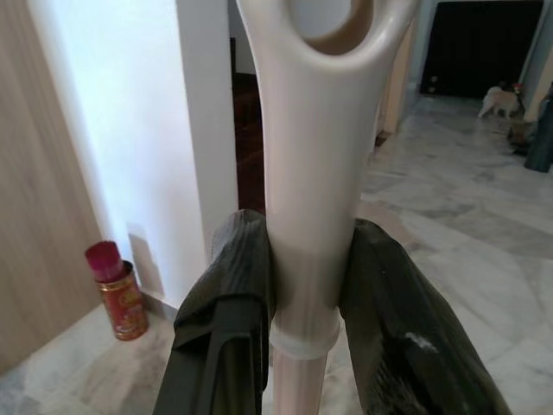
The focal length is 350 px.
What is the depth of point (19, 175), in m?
0.862
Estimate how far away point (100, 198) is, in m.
0.990
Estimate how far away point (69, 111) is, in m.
0.890
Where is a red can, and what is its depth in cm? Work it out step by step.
Position in the image: (117, 289)
Edge pixels: (101, 296), (136, 283)
Size in the image = √((136 − 101)² + (296 − 283)²) = 37 px
Physical size ≈ 9.5 cm
Depth = focal length × physical size / size in the image = 350 × 9.5 / 37 = 89.9 cm
